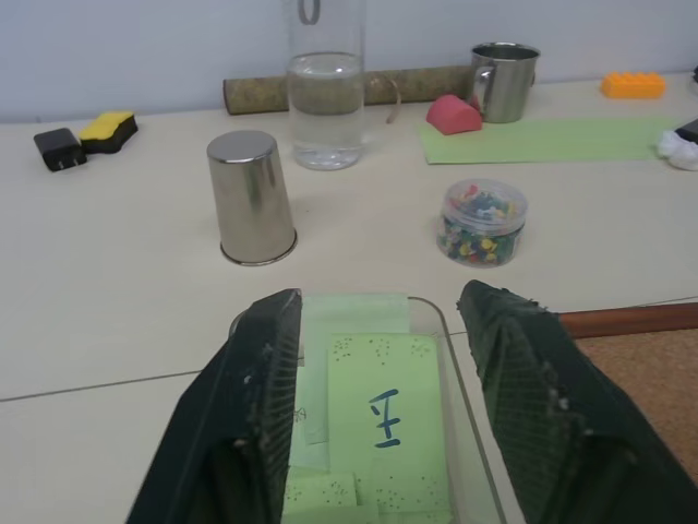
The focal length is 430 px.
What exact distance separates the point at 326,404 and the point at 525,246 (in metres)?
0.207

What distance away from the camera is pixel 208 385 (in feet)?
0.219

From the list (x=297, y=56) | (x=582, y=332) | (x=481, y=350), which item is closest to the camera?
(x=481, y=350)

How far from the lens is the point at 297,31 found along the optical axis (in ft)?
1.215

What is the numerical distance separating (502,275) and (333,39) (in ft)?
0.807

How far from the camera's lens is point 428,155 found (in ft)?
1.478

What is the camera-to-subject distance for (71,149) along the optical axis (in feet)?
1.446

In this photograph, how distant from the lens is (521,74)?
1.550 ft

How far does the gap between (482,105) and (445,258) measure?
0.266 m

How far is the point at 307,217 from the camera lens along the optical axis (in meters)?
0.368

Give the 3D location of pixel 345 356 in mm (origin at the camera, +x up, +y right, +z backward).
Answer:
(-48, -2, -224)

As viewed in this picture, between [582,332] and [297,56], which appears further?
[297,56]

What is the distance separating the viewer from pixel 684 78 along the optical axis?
2.062 feet

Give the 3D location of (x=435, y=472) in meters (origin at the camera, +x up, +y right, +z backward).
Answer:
(-0.093, 0.039, -0.190)

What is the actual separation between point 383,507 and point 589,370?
0.480 feet

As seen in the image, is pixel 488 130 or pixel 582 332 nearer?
pixel 582 332

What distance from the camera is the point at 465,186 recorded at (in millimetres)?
329

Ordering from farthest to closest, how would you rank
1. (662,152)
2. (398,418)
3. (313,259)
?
(662,152) > (313,259) > (398,418)

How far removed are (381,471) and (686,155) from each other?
1.428 ft

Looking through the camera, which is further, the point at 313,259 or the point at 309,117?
the point at 309,117

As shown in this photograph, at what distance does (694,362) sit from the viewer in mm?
234

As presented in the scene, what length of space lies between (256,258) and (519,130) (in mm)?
354

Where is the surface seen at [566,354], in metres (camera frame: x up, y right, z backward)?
(-0.014, 0.034, -0.067)
